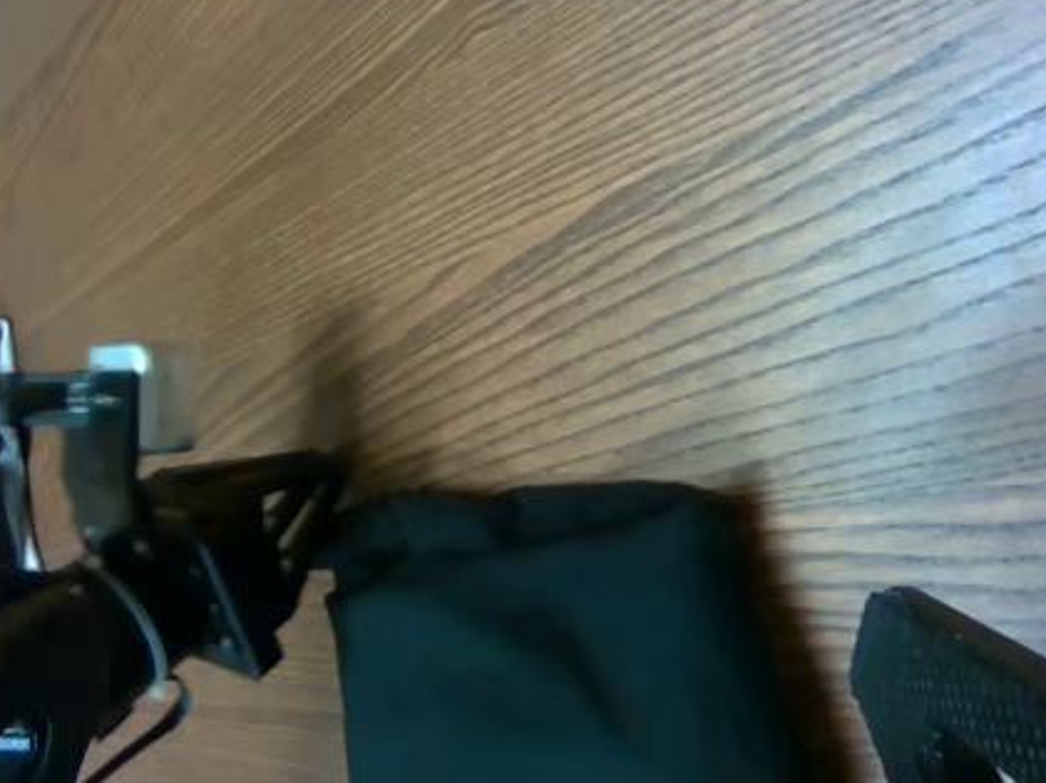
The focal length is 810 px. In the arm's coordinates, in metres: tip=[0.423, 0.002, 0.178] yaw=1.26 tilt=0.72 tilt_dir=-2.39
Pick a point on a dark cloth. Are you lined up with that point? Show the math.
Dark cloth: pixel (555, 657)
Going straight down, the gripper lands at: (864, 400)
Error right in the picture ≈ -0.083 m
Error up in the picture ≈ -0.092 m
Picture right, in the arm's axes = (cos(yaw), sin(yaw)) = (cos(1.26), sin(1.26)) = (0.306, 0.952)
Picture up, in the arm's axes = (-sin(yaw), cos(yaw)) = (-0.952, 0.306)
Move = error right · picture right + error up · picture up = -0.083 · (0.306, 0.952) + (-0.092) · (-0.952, 0.306) = (0.062, -0.107) m
New position = tip + move = (0.423, 0.002) + (0.062, -0.107) = (0.485, -0.105) m
Distance to move = √(0.062² + (-0.107)²) = 0.124 m
Lined up (within 0.02 m)? 0.124 ≥ 0.02, so no
